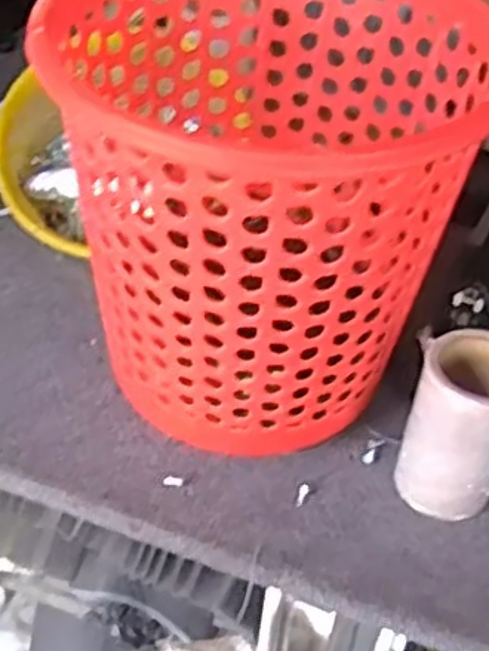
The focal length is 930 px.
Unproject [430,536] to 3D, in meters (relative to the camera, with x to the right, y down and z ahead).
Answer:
(0.111, 0.127, 0.556)

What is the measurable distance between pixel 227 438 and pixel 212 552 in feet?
0.23

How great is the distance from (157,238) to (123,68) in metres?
0.16

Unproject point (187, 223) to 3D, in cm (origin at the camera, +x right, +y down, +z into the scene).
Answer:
(-2.8, -4.8, 44.3)

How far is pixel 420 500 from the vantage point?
568 mm

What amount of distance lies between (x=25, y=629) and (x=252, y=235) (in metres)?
0.71

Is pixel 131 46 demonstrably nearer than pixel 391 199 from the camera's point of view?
No

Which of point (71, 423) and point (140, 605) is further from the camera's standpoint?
point (140, 605)

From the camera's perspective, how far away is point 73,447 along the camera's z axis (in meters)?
0.59

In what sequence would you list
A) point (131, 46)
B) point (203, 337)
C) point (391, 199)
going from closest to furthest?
point (391, 199), point (203, 337), point (131, 46)

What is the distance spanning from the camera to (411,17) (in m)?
0.56

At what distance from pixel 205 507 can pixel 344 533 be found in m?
0.09

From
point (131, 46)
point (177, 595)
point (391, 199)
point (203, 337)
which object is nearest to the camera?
point (391, 199)

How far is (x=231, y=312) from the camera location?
479mm

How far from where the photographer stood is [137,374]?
56.0 centimetres

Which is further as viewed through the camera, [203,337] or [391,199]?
[203,337]

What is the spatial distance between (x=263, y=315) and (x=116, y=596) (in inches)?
14.21

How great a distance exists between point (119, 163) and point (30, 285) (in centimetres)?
27.7

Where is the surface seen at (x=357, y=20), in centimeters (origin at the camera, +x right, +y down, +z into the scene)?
(6.9, -18.6, 58.0)

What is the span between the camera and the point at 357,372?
1.802 feet

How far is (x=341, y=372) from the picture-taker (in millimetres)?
534

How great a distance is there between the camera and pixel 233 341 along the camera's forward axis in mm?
497

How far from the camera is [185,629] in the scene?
0.72 m
